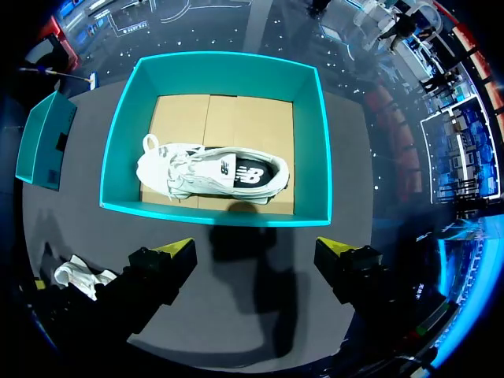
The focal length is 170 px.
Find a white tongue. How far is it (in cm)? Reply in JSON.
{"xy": [219, 167], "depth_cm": 25.4}
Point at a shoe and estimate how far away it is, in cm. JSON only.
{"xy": [179, 171], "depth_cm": 24.5}
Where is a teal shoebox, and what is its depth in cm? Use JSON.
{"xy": [201, 72], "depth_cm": 28.5}
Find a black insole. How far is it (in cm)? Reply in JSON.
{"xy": [254, 173], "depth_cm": 30.6}
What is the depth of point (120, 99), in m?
0.20
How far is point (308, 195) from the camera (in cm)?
30.0
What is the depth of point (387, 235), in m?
0.42
